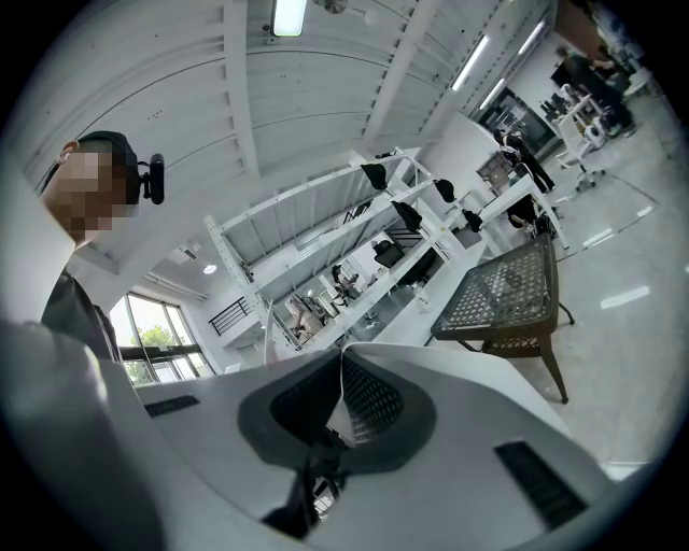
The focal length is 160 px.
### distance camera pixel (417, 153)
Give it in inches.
129.4 inches

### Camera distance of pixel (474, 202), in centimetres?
345.8 centimetres

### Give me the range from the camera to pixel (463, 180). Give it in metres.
3.382 metres

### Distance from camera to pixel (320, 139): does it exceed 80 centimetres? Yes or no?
yes

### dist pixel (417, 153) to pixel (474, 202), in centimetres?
198.1 centimetres

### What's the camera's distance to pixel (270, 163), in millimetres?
1574 millimetres

